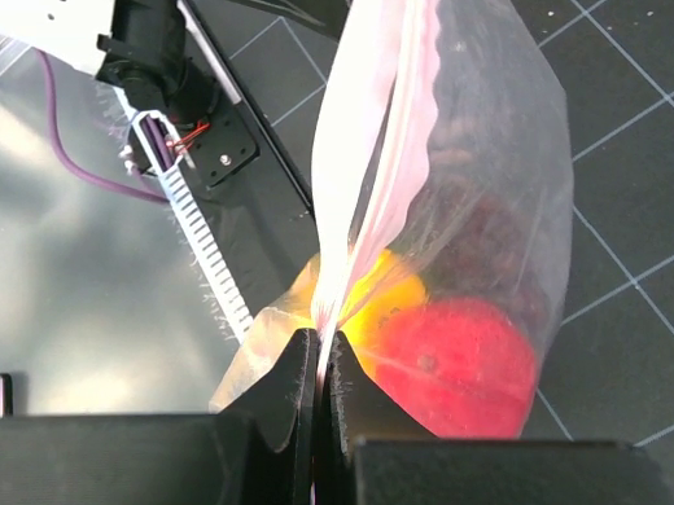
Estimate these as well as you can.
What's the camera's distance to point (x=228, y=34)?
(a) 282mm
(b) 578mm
b
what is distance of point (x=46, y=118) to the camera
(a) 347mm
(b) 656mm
b
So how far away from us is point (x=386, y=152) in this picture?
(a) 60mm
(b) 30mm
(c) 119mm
c
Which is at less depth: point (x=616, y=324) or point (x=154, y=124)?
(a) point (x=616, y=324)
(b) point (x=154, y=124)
a
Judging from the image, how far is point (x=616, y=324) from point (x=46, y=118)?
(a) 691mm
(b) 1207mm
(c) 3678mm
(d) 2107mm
a
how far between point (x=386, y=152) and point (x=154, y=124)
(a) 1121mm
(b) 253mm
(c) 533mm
c
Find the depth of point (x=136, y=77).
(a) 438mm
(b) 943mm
a
